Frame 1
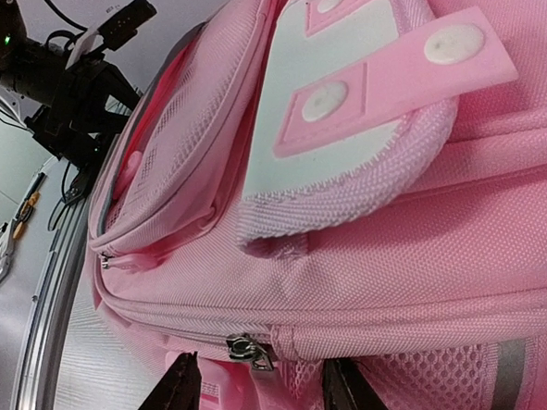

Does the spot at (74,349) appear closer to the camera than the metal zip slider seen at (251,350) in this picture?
no
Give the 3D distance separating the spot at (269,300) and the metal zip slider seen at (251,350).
~1.6 centimeters
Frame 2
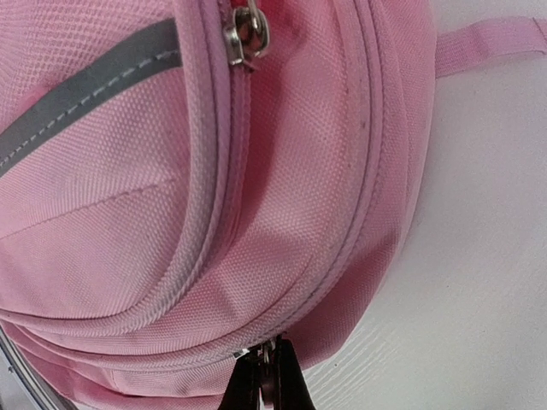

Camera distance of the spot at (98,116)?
~7.5 centimeters
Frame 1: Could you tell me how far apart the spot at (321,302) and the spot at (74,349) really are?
~35.4 centimeters
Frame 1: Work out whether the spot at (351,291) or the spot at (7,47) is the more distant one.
the spot at (7,47)
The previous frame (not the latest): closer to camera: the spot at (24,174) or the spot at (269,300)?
the spot at (269,300)
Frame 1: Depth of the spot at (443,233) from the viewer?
~7.1 centimeters
